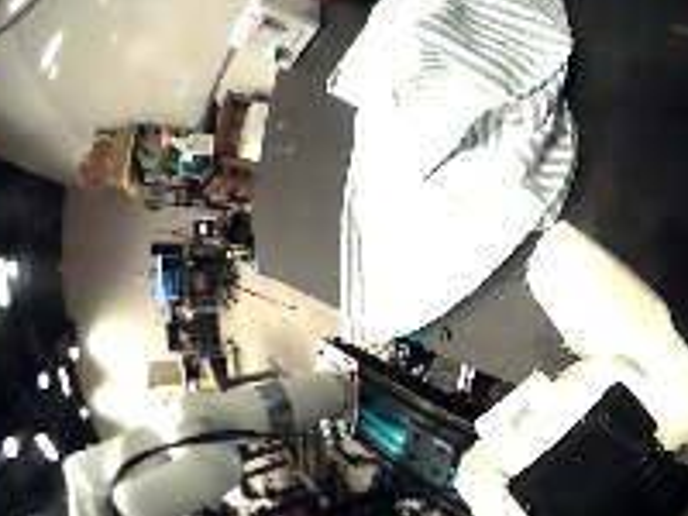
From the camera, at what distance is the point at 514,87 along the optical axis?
0.439 ft

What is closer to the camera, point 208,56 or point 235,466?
point 235,466

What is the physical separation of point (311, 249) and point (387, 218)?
20.4 centimetres

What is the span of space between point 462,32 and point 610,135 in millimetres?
133

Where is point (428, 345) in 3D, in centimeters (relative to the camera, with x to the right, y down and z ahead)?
(8.6, 9.2, 25.4)

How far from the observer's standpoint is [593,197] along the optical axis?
13.3 centimetres

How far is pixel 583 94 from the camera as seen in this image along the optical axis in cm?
13.1

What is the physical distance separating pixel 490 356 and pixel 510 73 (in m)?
0.229

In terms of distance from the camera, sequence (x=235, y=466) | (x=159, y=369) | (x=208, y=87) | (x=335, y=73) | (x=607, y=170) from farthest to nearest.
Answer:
(x=159, y=369)
(x=208, y=87)
(x=335, y=73)
(x=235, y=466)
(x=607, y=170)

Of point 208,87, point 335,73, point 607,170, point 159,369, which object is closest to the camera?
point 607,170

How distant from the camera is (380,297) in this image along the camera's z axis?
0.942 feet

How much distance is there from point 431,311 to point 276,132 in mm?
635

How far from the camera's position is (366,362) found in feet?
1.483

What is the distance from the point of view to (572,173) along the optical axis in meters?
0.128

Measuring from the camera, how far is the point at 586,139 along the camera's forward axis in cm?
13.4

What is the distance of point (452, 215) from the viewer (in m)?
0.216

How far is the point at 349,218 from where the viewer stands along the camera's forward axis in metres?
0.342

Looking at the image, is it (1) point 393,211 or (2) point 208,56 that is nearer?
(1) point 393,211

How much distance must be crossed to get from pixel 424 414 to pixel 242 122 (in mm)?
1522

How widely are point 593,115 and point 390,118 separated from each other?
0.221 m

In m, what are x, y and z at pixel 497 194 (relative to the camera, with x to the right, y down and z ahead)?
(0.111, -0.048, 0.168)

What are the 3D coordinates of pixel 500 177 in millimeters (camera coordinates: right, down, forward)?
(109, -59, 160)

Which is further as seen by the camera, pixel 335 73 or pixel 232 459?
pixel 335 73
